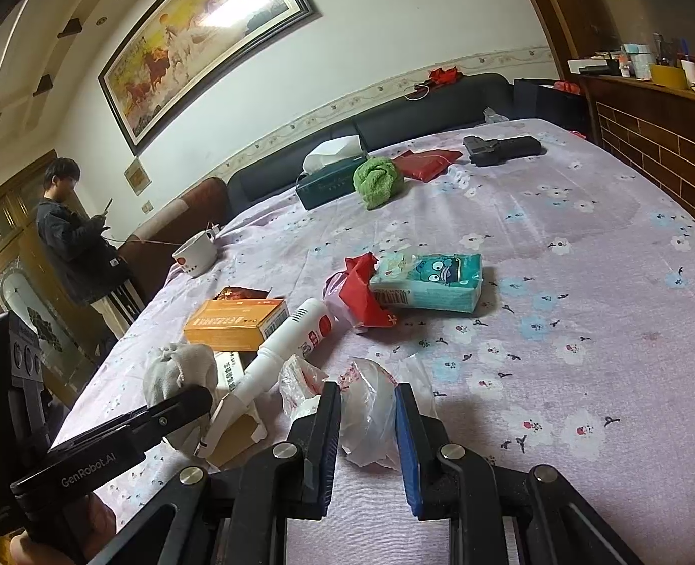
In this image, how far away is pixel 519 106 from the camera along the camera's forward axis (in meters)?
1.01

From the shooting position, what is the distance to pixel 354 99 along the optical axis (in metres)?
1.57

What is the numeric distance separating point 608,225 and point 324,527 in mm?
301

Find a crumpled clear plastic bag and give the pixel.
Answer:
[369, 382]

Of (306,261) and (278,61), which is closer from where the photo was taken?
(306,261)

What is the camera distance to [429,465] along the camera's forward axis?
0.230 ft

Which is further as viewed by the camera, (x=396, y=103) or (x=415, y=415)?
(x=396, y=103)

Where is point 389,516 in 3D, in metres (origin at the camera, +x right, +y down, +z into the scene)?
(0.018, 0.104, 0.109)

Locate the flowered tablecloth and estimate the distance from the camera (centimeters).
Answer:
(595, 276), 16.1 centimeters

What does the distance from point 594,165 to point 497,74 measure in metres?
1.34

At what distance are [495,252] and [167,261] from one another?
1.77 m

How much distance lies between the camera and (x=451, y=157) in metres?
0.44

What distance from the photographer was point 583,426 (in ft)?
0.32

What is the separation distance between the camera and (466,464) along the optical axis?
0.07 meters

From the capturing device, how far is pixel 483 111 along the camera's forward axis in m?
1.19

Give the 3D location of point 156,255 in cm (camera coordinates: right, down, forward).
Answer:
(-109.0, -17.8, 151.8)

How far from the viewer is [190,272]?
56.8 cm

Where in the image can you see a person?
(72, 236)

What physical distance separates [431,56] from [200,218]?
66.51 inches

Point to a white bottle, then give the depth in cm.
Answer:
(288,346), 20.7 cm

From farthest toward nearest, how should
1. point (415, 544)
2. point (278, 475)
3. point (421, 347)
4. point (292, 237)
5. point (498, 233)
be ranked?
point (292, 237)
point (498, 233)
point (421, 347)
point (415, 544)
point (278, 475)

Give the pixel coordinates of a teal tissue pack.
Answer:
(430, 280)
